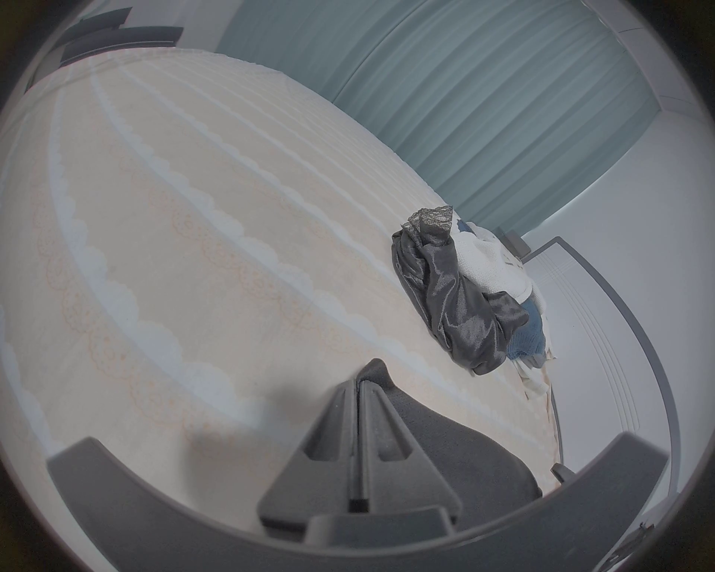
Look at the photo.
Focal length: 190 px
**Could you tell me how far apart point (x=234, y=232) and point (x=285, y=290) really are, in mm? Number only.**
51

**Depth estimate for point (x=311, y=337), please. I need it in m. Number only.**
0.107

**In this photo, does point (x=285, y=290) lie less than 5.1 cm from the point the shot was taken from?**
nope

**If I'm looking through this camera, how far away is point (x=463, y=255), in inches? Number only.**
8.7

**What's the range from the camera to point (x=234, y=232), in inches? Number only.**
4.3

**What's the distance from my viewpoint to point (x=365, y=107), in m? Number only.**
1.044

